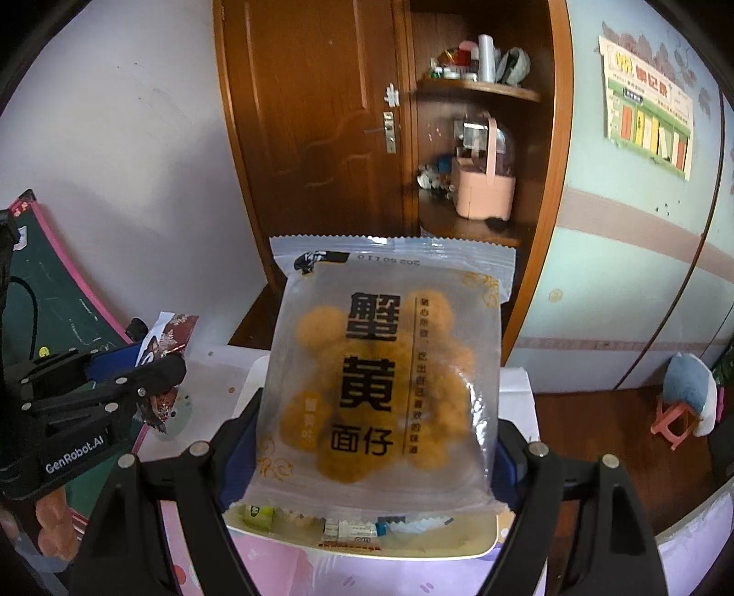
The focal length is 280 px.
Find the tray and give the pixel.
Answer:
(486, 545)

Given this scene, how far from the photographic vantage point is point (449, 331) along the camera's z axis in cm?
8.6

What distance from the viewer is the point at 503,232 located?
2.356 feet

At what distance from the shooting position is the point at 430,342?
0.278 feet

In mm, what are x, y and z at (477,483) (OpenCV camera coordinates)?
(34, 52, 71)

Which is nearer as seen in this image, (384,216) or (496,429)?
(496,429)

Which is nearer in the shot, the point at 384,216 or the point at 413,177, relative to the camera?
the point at 413,177

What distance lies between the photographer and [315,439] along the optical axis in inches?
3.22

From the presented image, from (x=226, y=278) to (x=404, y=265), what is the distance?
1417 mm

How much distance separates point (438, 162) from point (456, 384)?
1244mm

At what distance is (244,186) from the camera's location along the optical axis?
4.210ft

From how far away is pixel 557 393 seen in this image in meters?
1.064

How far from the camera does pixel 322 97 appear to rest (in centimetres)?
95.0

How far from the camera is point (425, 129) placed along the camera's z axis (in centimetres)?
98.4

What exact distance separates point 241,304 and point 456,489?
1563 mm

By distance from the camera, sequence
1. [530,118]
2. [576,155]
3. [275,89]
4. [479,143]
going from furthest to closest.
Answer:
1. [275,89]
2. [479,143]
3. [530,118]
4. [576,155]

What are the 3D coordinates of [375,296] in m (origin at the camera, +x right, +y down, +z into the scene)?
(0.002, -0.006, 0.092)

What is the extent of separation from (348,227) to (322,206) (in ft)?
0.582
